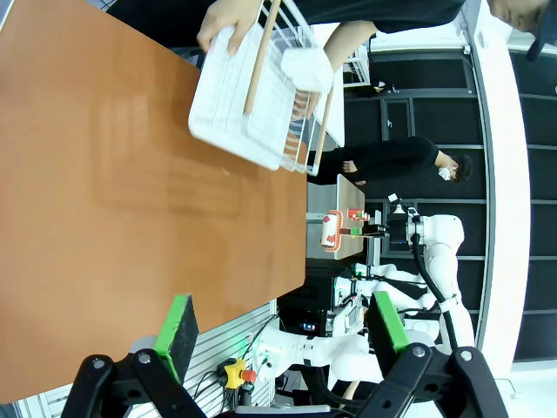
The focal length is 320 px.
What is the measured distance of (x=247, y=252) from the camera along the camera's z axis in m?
0.84

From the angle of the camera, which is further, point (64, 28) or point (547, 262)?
point (547, 262)

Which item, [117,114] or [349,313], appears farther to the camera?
[349,313]

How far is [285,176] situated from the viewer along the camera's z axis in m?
1.07

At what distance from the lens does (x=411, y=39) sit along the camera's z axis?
3.62 m

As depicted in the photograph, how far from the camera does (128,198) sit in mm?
467

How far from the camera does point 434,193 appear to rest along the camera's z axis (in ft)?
12.13

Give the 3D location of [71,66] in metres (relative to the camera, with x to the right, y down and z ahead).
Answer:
(-0.286, -0.203, 0.337)

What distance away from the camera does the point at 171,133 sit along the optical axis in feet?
1.81

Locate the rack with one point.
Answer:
(253, 104)

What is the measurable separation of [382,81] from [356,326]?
325.0 centimetres

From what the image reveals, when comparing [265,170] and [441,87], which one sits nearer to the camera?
[265,170]

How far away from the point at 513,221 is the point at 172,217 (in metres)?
3.92

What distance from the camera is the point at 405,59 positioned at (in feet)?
12.61

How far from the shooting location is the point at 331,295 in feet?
6.73

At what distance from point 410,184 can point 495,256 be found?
144.9 cm

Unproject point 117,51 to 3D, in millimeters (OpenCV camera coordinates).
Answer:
(-254, -257, 410)

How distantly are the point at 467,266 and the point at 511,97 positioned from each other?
7.383ft
